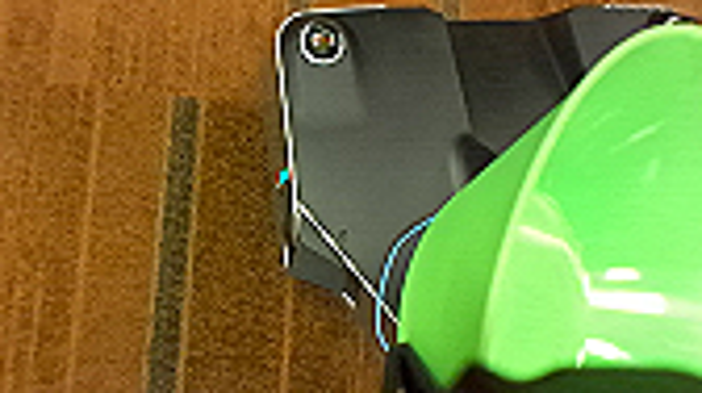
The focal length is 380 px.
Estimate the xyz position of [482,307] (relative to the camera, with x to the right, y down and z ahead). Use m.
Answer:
(0.037, 0.031, 0.106)

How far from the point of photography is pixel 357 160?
0.451 metres

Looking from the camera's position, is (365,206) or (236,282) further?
(236,282)

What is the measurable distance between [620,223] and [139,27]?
82.1 centimetres

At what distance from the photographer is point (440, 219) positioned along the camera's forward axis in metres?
0.160

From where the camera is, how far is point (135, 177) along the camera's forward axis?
0.687 metres

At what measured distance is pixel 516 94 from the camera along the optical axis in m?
0.532

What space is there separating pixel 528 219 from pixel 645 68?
0.073m

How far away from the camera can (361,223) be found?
43.5cm

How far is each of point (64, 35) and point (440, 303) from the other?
0.856m

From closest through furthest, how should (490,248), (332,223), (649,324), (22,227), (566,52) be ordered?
(490,248), (649,324), (332,223), (566,52), (22,227)

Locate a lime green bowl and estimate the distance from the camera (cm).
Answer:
[587,232], 17.5 cm

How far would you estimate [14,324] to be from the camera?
63.8 centimetres

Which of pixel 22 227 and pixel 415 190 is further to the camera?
pixel 22 227

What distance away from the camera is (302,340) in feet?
2.325

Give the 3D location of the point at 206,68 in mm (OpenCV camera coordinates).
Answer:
(-275, -245, 724)

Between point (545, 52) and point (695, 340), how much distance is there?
49.0 cm

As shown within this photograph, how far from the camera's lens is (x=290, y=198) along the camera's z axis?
1.422ft
